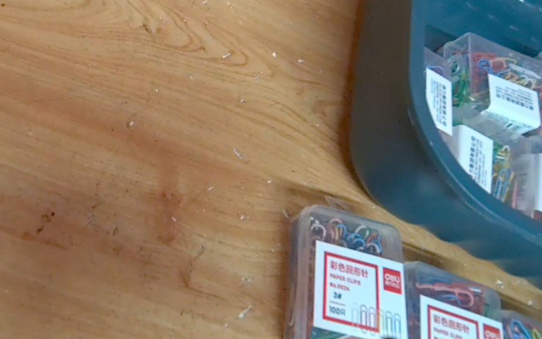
If you measured straight from the spot at pixel (249, 71) to the spot at pixel (198, 247) with a ruler, what would you get? Use a full sentence.
Answer: The vector from the spot at pixel (249, 71) to the spot at pixel (198, 247) has a length of 4.1in.
What's the depth to the spot at pixel (303, 13)? Use a full sentence.
Answer: The camera sees the spot at pixel (303, 13) at a depth of 11.2in.
The spot at pixel (249, 71) vs the spot at pixel (3, 204), which is nearer the lens? Use a full sentence.
Answer: Of the spot at pixel (249, 71) and the spot at pixel (3, 204), the one in front from the camera's view is the spot at pixel (3, 204).
Please compute the straight-line distance between the spot at pixel (357, 87) and the spot at pixel (363, 317). Use a full sentence.
Answer: The estimated distance from the spot at pixel (363, 317) to the spot at pixel (357, 87) is 4.7in.
Tell me the distance between the camera and the spot at pixel (198, 247). Tell me briefly.
Answer: The depth of the spot at pixel (198, 247) is 8.2in.
